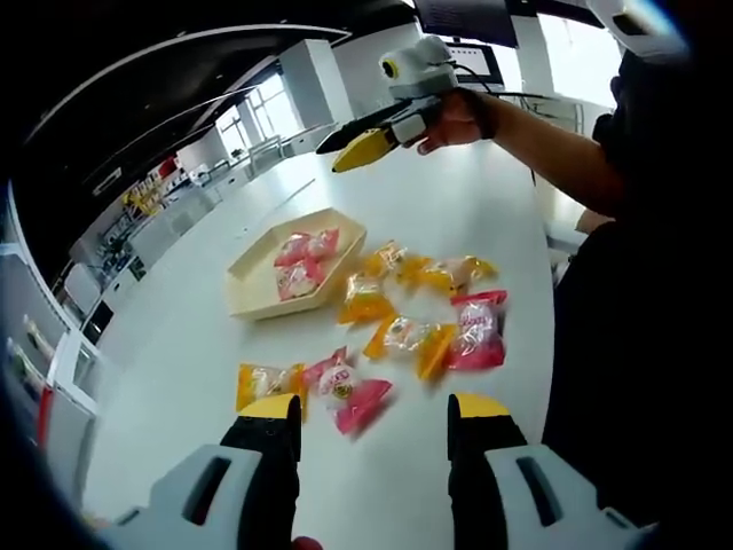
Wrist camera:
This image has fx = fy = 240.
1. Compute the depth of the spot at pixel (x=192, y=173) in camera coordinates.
About 418.2 cm
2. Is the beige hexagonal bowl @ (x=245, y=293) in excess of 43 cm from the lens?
No
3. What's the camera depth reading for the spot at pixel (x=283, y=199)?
About 58.5 cm
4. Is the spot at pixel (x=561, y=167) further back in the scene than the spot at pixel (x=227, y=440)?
Yes
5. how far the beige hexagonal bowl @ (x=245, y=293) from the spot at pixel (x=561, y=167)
About 45.5 cm
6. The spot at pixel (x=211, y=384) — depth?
About 20.8 cm
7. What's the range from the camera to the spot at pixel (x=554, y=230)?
About 36.0 cm
